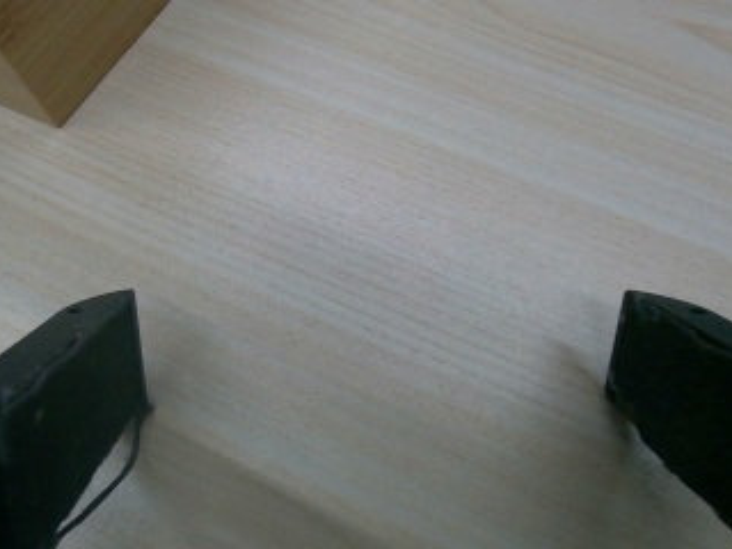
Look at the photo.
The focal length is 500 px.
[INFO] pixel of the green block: no green block in view
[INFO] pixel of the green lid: not visible
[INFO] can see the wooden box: yes
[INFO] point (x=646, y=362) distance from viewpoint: 8.0 cm
